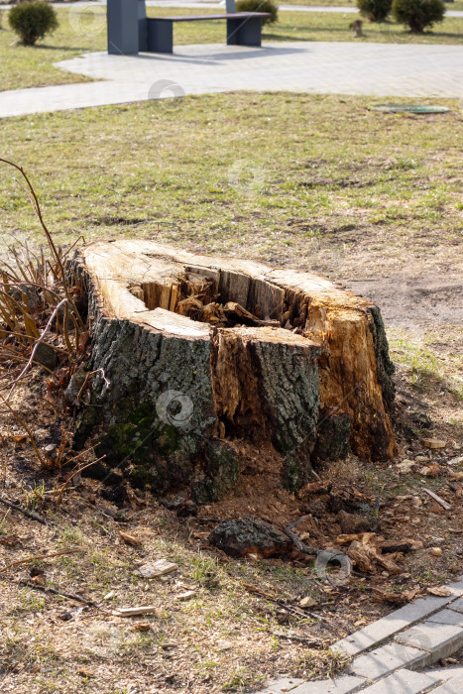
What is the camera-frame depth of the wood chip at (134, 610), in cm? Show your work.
Edges: (112, 613), (155, 609)
Physical size parallel to the image plane ≈ 14.9 cm
Size in the image = √((155 - 112)² + (613 - 609)²) = 43 px
Focal length ≈ 840 px
Distance = focal length × physical size / size in the image = 840 × 14.9 / 43 = 291.1 cm
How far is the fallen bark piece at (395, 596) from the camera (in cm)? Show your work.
Edges: (371, 593), (419, 592)
Physical size parallel to the image plane ≈ 17.6 cm
Size in the image = √((419 - 371)² + (593 - 592)²) = 48 px
Distance = focal length × physical size / size in the image = 840 × 17.6 / 48 = 308.0 cm
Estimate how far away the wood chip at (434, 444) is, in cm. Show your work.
Edges: (421, 441), (445, 446)
Physical size parallel to the image plane ≈ 12.3 cm
Size in the image = √((445 - 421)² + (446 - 441)²) = 25 px
Distance = focal length × physical size / size in the image = 840 × 12.3 / 25 = 413.3 cm
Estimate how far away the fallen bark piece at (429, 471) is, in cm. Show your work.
Edges: (419, 473), (441, 467)
Physical size parallel to the image plane ≈ 10.7 cm
Size in the image = √((441 - 419)² + (473 - 467)²) = 23 px
Distance = focal length × physical size / size in the image = 840 × 10.7 / 23 = 390.8 cm
